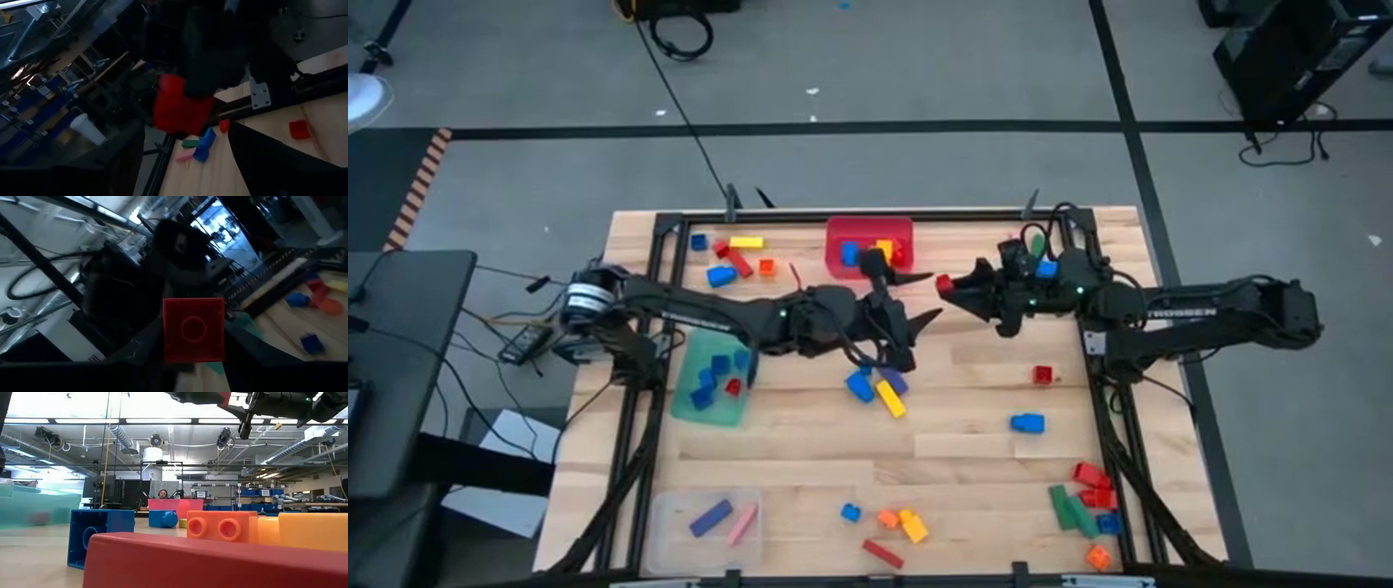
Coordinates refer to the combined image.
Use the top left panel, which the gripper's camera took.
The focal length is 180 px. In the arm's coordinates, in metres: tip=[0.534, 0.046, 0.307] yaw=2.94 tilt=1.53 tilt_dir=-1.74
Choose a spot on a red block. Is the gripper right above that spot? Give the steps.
Red block: pixel (176, 106)
Going straight down, the gripper lands at: (191, 130)
Gap right in the image ≈ 0.002 m
Gap up in the image ≈ 0.002 m
Image right, in the arm's axes = (cos(yaw), sin(yaw)) = (cos(2.94), sin(2.94)) = (-0.980, 0.200)
Image up, in the arm's axes = (-sin(yaw), cos(yaw)) = (-0.200, -0.980)
Move = gap right × image right + gap up × image up = 0.002 × (-0.980, 0.200) + 0.002 × (-0.200, -0.980) = (-0.002, -0.002) m
New position = tip + move = (0.534, 0.046) + (-0.002, -0.002) = (0.532, 0.044) m
Distance to move = √((-0.002)² + (-0.002)²) = 0.003 m
Lined up (within 0.02 m)? 0.003 < 0.02, so yes
